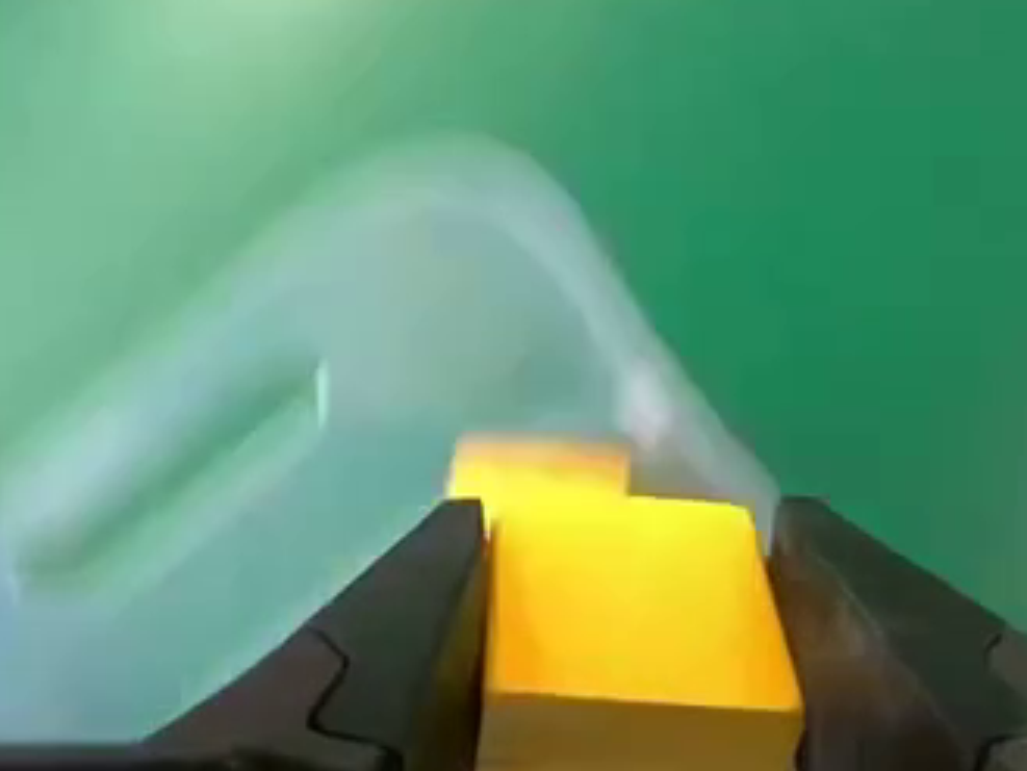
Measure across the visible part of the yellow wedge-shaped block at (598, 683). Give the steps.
Real size: about 2.7 cm
Opposite edges: (483, 684), (792, 682)
Size in the image = sqrt((792 - 483)^2 + (684 - 682)^2) = 309 px
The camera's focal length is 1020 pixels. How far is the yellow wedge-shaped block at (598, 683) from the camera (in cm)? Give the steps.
Depth = focal length * real size / size in the image = 1020 * 2.7 / 309 = 8.9 cm
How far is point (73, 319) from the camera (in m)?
0.262
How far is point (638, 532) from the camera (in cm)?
10.0
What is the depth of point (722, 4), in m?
0.223
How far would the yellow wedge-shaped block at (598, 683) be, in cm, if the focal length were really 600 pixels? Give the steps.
Depth = focal length * real size / size in the image = 600 * 2.7 / 309 = 5.2 cm
